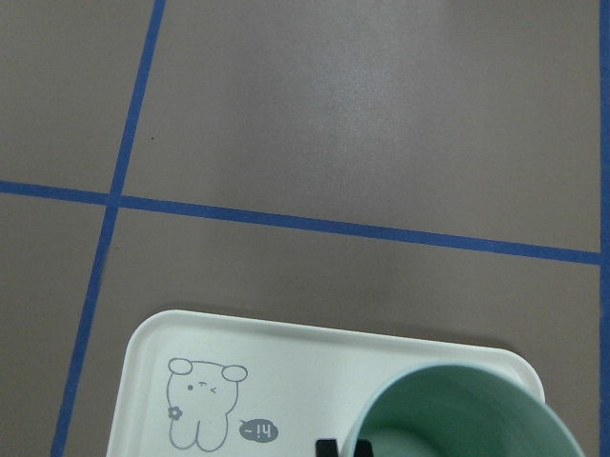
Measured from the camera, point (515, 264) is 0.352 m away.
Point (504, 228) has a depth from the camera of 0.358 m.
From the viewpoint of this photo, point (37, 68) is 0.384 m away.
